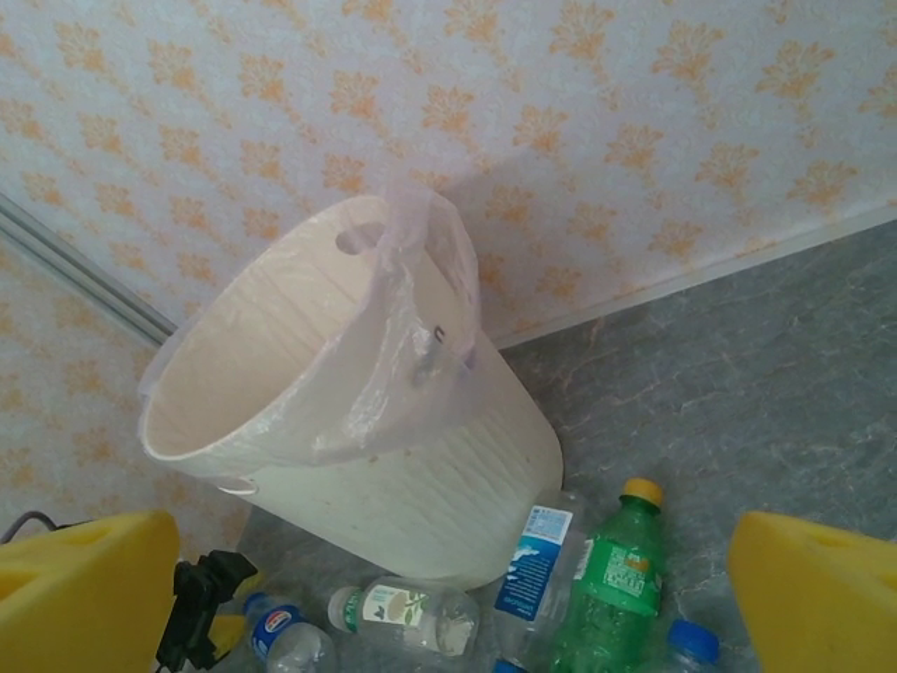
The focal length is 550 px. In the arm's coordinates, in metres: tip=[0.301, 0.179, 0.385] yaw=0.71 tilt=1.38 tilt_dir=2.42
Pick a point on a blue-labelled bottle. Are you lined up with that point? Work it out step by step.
Blue-labelled bottle: at (534, 561)
Where the gripper would land, going straight down: below the image
Offset right in the image ≈ -0.138 m
Offset up in the image ≈ 0.170 m
Image right, in the arm's axes = (cos(yaw), sin(yaw)) = (cos(0.71), sin(0.71)) = (0.758, 0.652)
Image up, in the arm's axes = (-sin(yaw), cos(yaw)) = (-0.652, 0.758)
Move = offset right * image right + offset up * image up = -0.138 * (0.758, 0.652) + 0.170 * (-0.652, 0.758) = (-0.215, 0.039) m
Goal = tip + move = (0.301, 0.179) + (-0.215, 0.039) = (0.086, 0.218) m
Distance to move = sqrt((-0.215)^2 + 0.039^2) = 0.219 m
Lined up (within 0.02 m)? 0.219 >= 0.02, so no
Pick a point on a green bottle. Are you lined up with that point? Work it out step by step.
Green bottle: at (610, 589)
Where the gripper would land, going straight down: below the image
Offset right in the image ≈ -0.081 m
Offset up in the image ≈ 0.131 m
Image right, in the arm's axes = (cos(yaw), sin(yaw)) = (cos(0.71), sin(0.71)) = (0.758, 0.652)
Image up, in the arm's axes = (-sin(yaw), cos(yaw)) = (-0.652, 0.758)
Move = offset right * image right + offset up * image up = -0.081 * (0.758, 0.652) + 0.131 * (-0.652, 0.758) = (-0.147, 0.046) m
Goal = tip + move = (0.301, 0.179) + (-0.147, 0.046) = (0.154, 0.225) m
Distance to move = sqrt((-0.147)^2 + 0.046^2) = 0.154 m
Lined up (within 0.02 m)? 0.154 >= 0.02, so no
